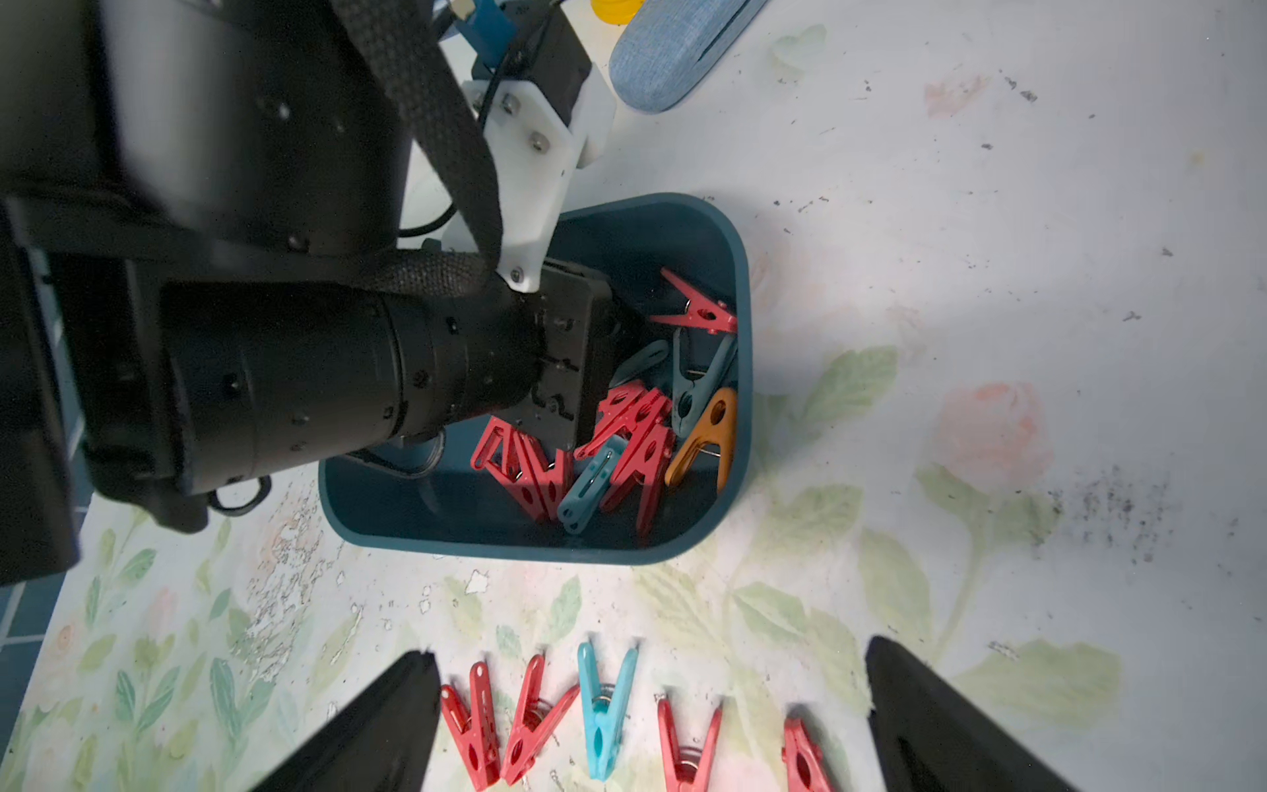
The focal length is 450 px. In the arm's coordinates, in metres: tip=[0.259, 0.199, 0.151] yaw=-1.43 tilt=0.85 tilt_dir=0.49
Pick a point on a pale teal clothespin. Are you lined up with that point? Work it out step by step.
Pale teal clothespin: pixel (604, 711)
Spot straight below the gripper: (746, 610)
Offset right in the picture ≈ -0.072 m
Offset up in the picture ≈ -0.046 m
Picture right, in the arm's axes = (cos(yaw), sin(yaw)) = (cos(-1.43), sin(-1.43)) = (0.140, -0.990)
Picture up, in the arm's axes = (-sin(yaw), cos(yaw)) = (0.990, 0.140)
Move = offset right * picture right + offset up * picture up = -0.072 * (0.140, -0.990) + (-0.046) * (0.990, 0.140) = (-0.056, 0.065) m
Goal = tip + move = (0.259, 0.199) + (-0.056, 0.065) = (0.203, 0.264) m
Length of the move = sqrt((-0.056)^2 + 0.065^2) = 0.086 m
Lined up (within 0.02 m)? 0.086 >= 0.02, so no
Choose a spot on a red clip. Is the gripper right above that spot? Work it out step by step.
Red clip: pixel (530, 727)
Spot straight below the gripper: (746, 610)
Offset right in the picture ≈ -0.113 m
Offset up in the picture ≈ -0.057 m
Picture right, in the arm's axes = (cos(yaw), sin(yaw)) = (cos(-1.43), sin(-1.43)) = (0.140, -0.990)
Picture up, in the arm's axes = (-sin(yaw), cos(yaw)) = (0.990, 0.140)
Move = offset right * picture right + offset up * picture up = -0.113 * (0.140, -0.990) + (-0.057) * (0.990, 0.140) = (-0.072, 0.104) m
Goal = tip + move = (0.259, 0.199) + (-0.072, 0.104) = (0.187, 0.303) m
Length of the move = sqrt((-0.072)^2 + 0.104^2) = 0.126 m
Lined up (within 0.02 m)? 0.126 >= 0.02, so no
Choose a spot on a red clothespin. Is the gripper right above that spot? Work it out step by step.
Red clothespin: pixel (706, 315)
Spot straight below the gripper: (746, 610)
Offset right in the picture ≈ -0.011 m
Offset up in the picture ≈ 0.149 m
Picture right, in the arm's axes = (cos(yaw), sin(yaw)) = (cos(-1.43), sin(-1.43)) = (0.140, -0.990)
Picture up, in the arm's axes = (-sin(yaw), cos(yaw)) = (0.990, 0.140)
Move = offset right * picture right + offset up * picture up = -0.011 * (0.140, -0.990) + 0.149 * (0.990, 0.140) = (0.146, 0.032) m
Goal = tip + move = (0.259, 0.199) + (0.146, 0.032) = (0.405, 0.231) m
Length of the move = sqrt(0.146^2 + 0.032^2) = 0.149 m
Lined up (within 0.02 m)? 0.149 >= 0.02, so no
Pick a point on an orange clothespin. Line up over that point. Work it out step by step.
Orange clothespin: pixel (714, 430)
Spot straight below the gripper: (746, 610)
Offset right in the picture ≈ -0.007 m
Offset up in the picture ≈ 0.081 m
Picture right, in the arm's axes = (cos(yaw), sin(yaw)) = (cos(-1.43), sin(-1.43)) = (0.140, -0.990)
Picture up, in the arm's axes = (-sin(yaw), cos(yaw)) = (0.990, 0.140)
Move = offset right * picture right + offset up * picture up = -0.007 * (0.140, -0.990) + 0.081 * (0.990, 0.140) = (0.079, 0.018) m
Goal = tip + move = (0.259, 0.199) + (0.079, 0.018) = (0.338, 0.217) m
Length of the move = sqrt(0.079^2 + 0.018^2) = 0.081 m
Lined up before moving (within 0.02 m)? 0.081 >= 0.02, so no
